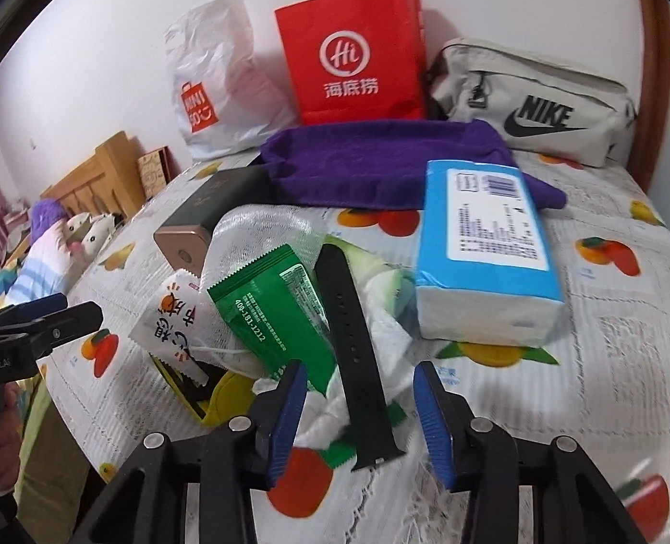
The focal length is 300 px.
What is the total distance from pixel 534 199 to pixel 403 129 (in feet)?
0.83

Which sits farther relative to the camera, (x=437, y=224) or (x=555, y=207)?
(x=555, y=207)

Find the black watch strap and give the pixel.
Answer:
(354, 345)

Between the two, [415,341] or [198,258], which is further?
[198,258]

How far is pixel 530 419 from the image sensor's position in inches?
5.17

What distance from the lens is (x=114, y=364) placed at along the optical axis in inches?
8.92

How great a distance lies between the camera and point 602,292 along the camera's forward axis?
17.6 cm

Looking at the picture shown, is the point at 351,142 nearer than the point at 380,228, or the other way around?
the point at 380,228

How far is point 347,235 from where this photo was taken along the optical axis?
0.941ft

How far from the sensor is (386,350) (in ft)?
0.51

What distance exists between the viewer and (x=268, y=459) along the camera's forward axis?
0.07 m

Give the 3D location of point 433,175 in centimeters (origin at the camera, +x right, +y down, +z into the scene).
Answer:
(8.2, -8.4, 23.2)

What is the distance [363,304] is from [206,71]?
1.660 ft

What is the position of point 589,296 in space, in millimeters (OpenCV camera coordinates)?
(210, 16, 178)

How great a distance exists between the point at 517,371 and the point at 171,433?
247mm

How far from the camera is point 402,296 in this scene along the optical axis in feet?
0.62

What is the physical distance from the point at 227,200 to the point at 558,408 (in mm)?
315

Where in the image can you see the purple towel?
[383,168]

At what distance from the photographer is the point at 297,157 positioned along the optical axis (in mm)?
450
